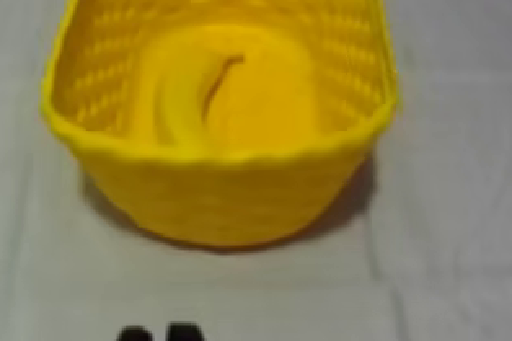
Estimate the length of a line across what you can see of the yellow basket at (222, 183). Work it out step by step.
Actual span ≈ 17.8 cm
Edge pixels: (41, 85), (398, 85)
Span in the image = 398 − 41 = 357 px
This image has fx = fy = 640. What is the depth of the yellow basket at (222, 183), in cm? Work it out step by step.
Depth = focal length × actual span / span in the image = 640 × 17.8 / 357 = 31.9 cm
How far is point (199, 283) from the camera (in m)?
0.364
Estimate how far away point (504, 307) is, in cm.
34.1
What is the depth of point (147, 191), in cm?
31.3
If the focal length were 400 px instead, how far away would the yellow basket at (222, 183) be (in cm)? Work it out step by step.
Depth = focal length × actual span / span in the image = 400 × 17.8 / 357 = 19.9 cm
